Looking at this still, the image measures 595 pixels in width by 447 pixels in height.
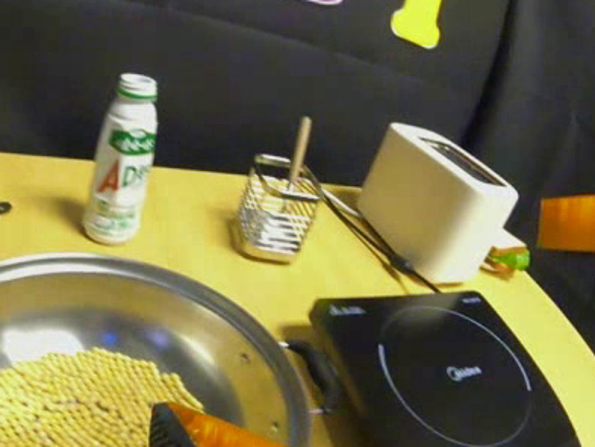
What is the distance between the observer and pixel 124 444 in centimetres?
29.7

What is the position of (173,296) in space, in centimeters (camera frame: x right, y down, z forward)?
(-9.8, 6.6, 38.0)

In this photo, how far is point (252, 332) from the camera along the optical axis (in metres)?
0.377

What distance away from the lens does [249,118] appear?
0.861 m

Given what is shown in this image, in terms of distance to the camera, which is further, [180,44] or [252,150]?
[252,150]

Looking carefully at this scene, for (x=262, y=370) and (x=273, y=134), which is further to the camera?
(x=273, y=134)

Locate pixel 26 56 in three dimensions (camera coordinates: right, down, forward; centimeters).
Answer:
(-37.7, -28.5, 59.0)

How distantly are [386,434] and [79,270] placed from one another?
0.960 ft

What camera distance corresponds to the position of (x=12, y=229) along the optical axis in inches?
18.17

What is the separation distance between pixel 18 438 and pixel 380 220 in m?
0.611

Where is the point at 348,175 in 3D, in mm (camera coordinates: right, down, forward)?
(118, -113, 1071)

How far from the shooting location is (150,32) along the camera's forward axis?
2.240 ft

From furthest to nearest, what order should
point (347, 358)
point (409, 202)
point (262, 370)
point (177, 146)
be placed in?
point (177, 146) → point (409, 202) → point (347, 358) → point (262, 370)

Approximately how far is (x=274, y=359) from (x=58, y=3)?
0.611m

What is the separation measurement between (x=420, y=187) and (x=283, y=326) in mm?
322

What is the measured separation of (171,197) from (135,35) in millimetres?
296

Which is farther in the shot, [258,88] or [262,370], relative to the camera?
[258,88]

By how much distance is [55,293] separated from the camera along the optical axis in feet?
1.112

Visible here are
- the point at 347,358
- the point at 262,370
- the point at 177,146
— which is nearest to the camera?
the point at 262,370

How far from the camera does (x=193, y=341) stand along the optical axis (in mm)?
382

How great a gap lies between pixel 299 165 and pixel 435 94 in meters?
0.628

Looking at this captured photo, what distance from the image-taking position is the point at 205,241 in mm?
586

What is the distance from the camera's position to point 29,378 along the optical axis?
1.000ft
